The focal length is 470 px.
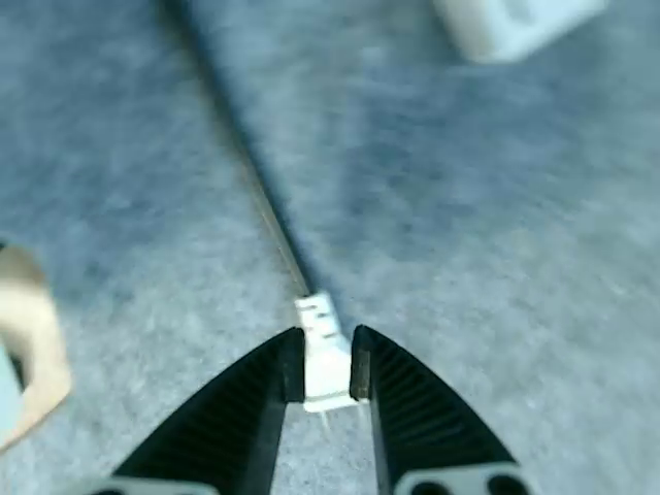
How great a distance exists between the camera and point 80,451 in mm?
175

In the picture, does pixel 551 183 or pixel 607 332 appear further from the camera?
pixel 607 332

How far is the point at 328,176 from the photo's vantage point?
14.5 centimetres

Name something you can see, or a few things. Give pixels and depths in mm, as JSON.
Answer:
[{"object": "loose socket", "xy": [516, 27], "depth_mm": 136}]

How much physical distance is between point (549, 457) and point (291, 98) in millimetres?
227

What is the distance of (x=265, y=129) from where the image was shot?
5.32 inches

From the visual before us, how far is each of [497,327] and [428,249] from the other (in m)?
0.053

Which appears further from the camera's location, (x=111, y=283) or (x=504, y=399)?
(x=504, y=399)

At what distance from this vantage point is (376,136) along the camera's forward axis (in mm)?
143

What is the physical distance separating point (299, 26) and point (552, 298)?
0.469 feet

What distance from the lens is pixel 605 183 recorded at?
0.170 m

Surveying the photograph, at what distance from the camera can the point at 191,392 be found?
0.569 ft

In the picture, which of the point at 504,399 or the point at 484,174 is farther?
the point at 504,399

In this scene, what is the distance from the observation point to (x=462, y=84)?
141mm

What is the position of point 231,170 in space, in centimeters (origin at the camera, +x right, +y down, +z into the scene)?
(-2.8, -2.1, 13.8)

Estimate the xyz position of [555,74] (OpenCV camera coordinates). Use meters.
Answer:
(0.071, -0.052, 0.146)

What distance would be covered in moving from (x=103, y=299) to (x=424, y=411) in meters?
0.107

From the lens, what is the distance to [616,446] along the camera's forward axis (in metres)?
0.254
